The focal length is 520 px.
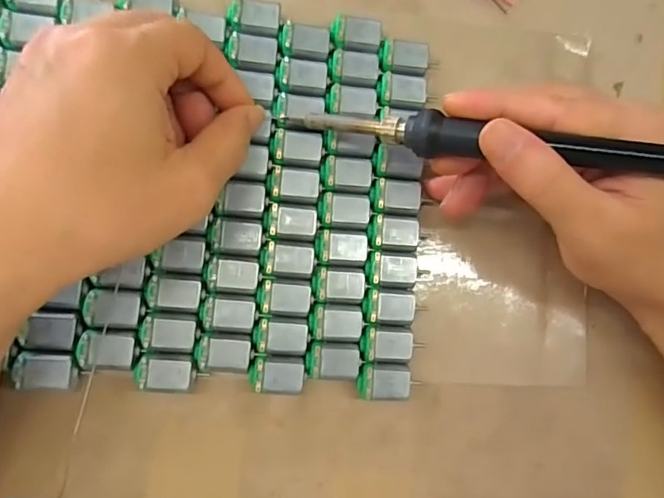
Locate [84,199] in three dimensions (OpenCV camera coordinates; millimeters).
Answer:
(-83, -17, 186)

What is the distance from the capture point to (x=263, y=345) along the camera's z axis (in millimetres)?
262

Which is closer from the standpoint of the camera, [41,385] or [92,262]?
[92,262]

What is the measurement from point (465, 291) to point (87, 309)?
192mm

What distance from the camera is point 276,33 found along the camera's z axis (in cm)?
28.1

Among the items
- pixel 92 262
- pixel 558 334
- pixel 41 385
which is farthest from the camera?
pixel 558 334

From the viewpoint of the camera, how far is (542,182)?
204 millimetres

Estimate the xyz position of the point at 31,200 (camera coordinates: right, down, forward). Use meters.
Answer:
(-0.100, -0.016, 0.185)

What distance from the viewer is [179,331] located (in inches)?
10.37

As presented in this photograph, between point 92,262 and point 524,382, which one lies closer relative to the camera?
point 92,262

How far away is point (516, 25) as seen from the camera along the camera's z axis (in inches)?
11.92

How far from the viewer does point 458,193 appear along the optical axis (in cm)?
25.7

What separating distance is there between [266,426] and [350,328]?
0.219 feet

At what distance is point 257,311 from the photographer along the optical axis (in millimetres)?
267

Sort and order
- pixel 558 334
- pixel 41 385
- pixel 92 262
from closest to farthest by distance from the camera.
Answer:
pixel 92 262, pixel 41 385, pixel 558 334

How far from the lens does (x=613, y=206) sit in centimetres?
20.6

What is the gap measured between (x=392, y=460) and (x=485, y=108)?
18.4 cm

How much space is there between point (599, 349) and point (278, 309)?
0.600 ft

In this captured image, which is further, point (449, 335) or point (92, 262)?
point (449, 335)

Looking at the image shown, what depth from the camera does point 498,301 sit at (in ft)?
0.93

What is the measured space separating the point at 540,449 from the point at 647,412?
7.0 centimetres

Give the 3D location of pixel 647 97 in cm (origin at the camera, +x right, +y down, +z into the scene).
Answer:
(19.2, -9.2, 30.3)

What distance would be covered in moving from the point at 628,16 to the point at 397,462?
0.978 feet
